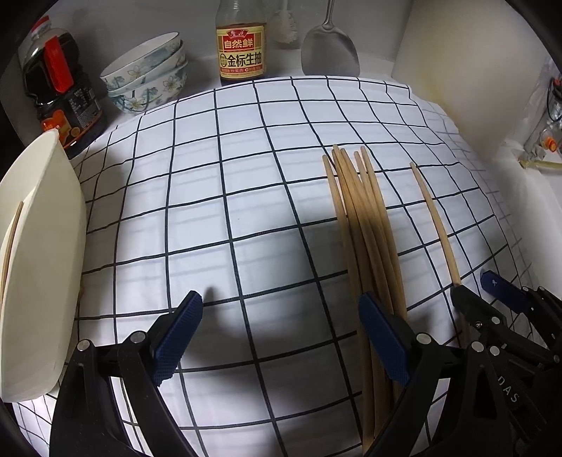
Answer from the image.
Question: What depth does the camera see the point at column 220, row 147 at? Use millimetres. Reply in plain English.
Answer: Approximately 184 millimetres.

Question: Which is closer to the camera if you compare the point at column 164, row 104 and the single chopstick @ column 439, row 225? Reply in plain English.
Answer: The single chopstick @ column 439, row 225, I think.

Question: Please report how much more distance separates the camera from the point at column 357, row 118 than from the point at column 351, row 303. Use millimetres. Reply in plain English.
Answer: The point at column 357, row 118 is farther by 92 millimetres.

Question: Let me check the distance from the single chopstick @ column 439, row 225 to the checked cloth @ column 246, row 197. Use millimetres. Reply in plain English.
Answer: About 165 millimetres, straight-line.

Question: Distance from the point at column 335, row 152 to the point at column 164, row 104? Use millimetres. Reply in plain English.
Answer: I get 214 millimetres.

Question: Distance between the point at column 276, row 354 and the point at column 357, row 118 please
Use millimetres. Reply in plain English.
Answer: approx 247 millimetres

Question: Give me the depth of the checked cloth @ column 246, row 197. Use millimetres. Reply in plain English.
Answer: 157 millimetres.

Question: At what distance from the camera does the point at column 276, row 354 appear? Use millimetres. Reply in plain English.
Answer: 109 millimetres.

